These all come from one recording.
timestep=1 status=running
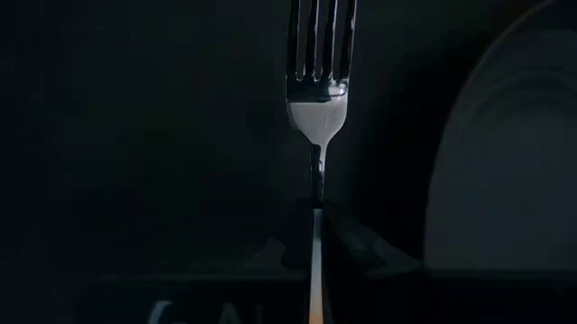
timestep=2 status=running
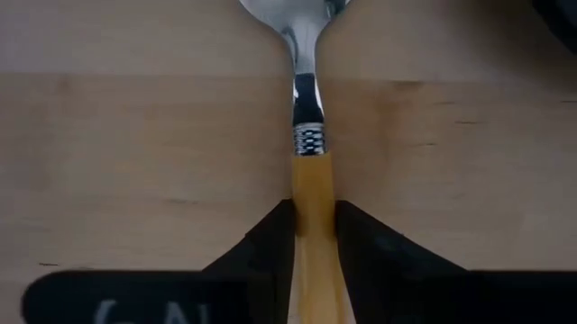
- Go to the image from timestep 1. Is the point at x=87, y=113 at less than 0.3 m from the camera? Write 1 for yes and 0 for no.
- 1
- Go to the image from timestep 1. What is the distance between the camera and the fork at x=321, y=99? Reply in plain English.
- That's 0.10 m.
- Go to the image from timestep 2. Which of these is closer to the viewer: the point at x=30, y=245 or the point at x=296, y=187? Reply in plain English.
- The point at x=296, y=187, it seems.
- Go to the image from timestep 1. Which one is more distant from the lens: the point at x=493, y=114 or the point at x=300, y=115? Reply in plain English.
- The point at x=493, y=114 is further away.
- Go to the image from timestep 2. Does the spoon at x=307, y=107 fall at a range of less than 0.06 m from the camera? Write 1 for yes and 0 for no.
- 0
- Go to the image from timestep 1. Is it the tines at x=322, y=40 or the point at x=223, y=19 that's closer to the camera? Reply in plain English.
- That's the tines at x=322, y=40.
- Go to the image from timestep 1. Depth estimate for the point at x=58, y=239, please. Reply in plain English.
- About 0.11 m from the camera.
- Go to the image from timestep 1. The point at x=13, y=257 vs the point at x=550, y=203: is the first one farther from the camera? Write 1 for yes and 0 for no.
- 0
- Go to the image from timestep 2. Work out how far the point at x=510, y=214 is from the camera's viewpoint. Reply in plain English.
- Its depth is about 0.11 m.
